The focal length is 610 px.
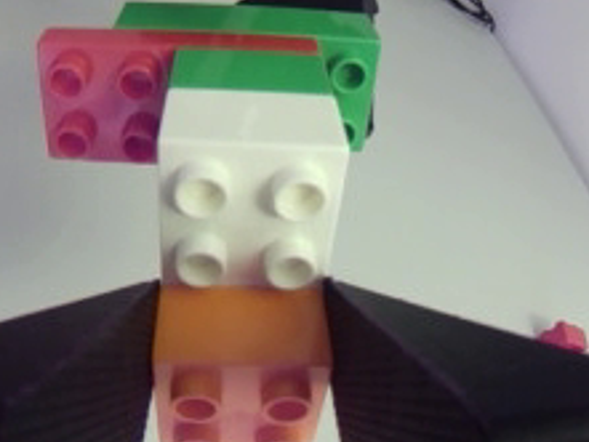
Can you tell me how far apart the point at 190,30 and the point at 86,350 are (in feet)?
0.29

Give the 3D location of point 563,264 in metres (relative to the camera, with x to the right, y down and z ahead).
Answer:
(0.274, 0.051, 0.578)

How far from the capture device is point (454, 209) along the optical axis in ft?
1.72

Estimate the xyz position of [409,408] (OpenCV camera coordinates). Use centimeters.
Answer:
(1.3, 2.1, 6.4)

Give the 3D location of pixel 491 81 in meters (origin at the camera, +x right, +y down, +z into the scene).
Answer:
(0.270, -0.183, 0.781)

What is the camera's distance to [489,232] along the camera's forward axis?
53.3 cm

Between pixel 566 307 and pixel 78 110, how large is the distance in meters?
0.51

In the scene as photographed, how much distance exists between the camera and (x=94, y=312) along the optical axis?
0.08 meters

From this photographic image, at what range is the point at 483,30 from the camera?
2.998ft

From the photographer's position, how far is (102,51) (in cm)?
12.8

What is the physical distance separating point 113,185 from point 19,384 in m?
0.30

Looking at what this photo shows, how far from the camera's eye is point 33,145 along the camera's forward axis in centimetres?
32.5

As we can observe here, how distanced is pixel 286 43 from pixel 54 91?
0.179 ft

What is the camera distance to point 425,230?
0.48 metres

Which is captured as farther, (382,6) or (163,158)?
(382,6)

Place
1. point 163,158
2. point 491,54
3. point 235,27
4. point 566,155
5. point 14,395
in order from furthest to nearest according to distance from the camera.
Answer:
point 491,54 → point 566,155 → point 235,27 → point 163,158 → point 14,395

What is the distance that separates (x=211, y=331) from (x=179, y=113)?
3.9 cm

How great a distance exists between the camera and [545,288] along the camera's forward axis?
20.88 inches

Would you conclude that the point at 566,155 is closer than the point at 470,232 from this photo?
No

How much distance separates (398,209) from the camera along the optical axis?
480 millimetres

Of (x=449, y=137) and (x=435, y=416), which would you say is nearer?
(x=435, y=416)

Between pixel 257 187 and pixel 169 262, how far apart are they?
0.02 meters

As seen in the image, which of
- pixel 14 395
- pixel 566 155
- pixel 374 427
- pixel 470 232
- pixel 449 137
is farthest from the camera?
pixel 566 155
